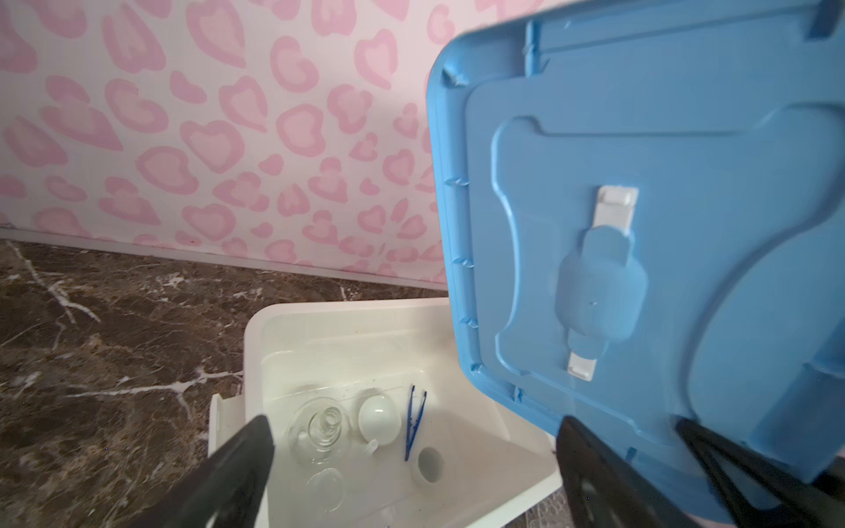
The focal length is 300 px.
If this image were spun half a turn, would the gripper appear left of the blue lid?
no
Turned upside down, would this picture show the white clip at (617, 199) on the gripper's right?
no
Would the NumPy slice img[:, img.shape[1] // 2:] include the white clip?
yes
